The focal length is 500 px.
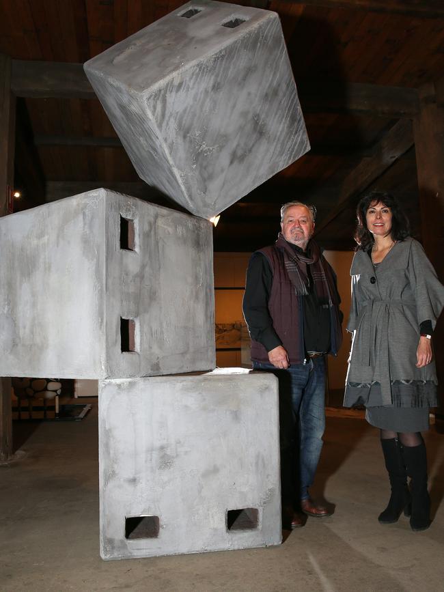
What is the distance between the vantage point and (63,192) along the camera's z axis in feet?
21.6

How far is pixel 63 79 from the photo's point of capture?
3.91m

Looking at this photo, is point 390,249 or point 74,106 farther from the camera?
point 74,106

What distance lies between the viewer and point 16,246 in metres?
2.08

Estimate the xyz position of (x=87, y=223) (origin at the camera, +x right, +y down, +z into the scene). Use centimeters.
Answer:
(-49, -26, 183)

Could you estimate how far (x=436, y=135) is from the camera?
13.9 ft

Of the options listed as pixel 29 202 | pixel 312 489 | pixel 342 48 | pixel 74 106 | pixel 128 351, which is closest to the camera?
pixel 128 351

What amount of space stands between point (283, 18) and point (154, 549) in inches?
131

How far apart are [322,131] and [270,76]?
11.1ft

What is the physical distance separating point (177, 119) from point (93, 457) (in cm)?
263

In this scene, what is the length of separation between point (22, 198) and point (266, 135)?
4824 millimetres

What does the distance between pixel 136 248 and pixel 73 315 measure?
338 mm

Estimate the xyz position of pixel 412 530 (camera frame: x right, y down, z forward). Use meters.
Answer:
(0.76, 0.94, 2.01)

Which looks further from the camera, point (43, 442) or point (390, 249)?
point (43, 442)

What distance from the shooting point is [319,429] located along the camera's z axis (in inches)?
88.9

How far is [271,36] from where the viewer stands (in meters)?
1.98

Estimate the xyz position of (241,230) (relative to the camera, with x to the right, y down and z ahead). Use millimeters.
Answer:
(325, -1096, 8398)

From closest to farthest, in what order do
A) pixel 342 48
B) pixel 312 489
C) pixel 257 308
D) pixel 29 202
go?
pixel 257 308, pixel 312 489, pixel 342 48, pixel 29 202

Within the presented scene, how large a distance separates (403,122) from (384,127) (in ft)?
1.17

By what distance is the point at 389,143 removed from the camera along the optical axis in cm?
525

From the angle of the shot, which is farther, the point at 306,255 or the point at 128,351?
the point at 306,255

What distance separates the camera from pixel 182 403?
73.0 inches

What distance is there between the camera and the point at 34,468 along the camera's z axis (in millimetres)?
3309
